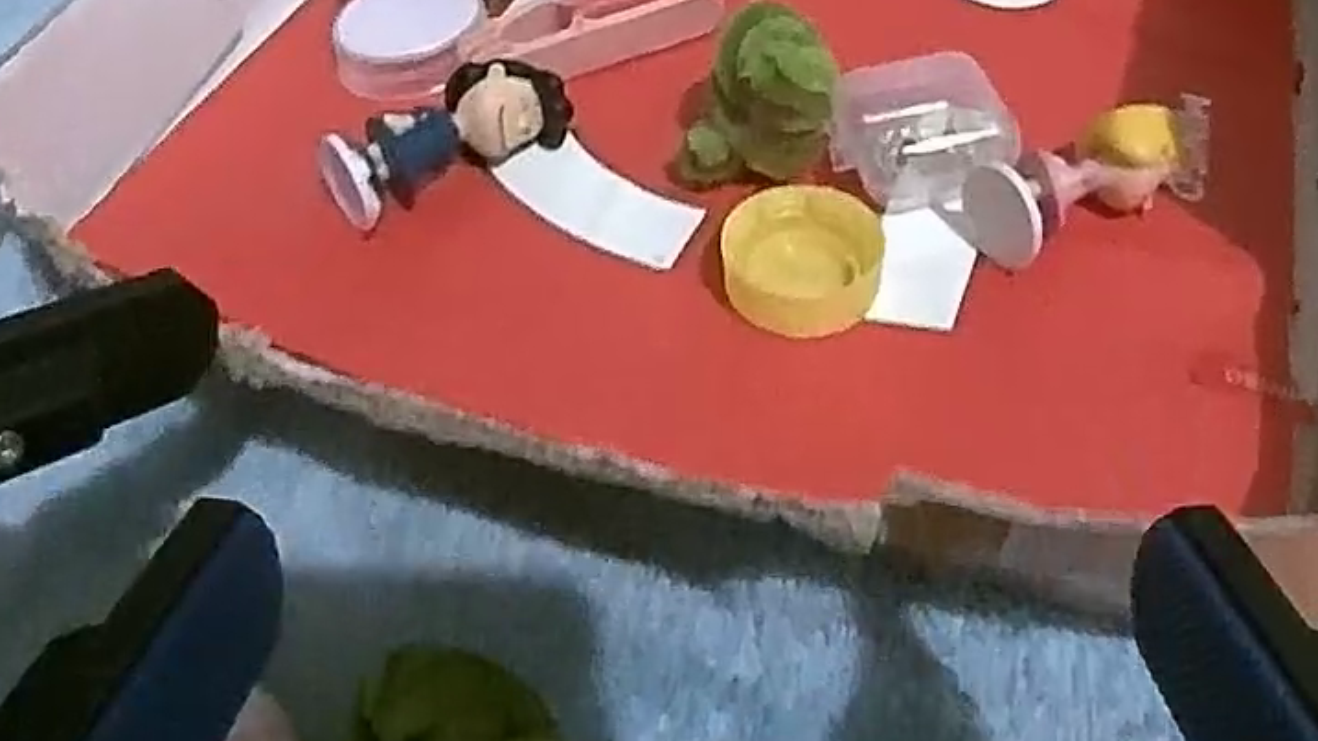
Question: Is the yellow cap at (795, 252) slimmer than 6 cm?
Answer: Yes.

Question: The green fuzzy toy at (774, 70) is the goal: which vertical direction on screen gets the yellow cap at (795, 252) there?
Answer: Up.

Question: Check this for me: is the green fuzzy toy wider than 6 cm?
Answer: No.

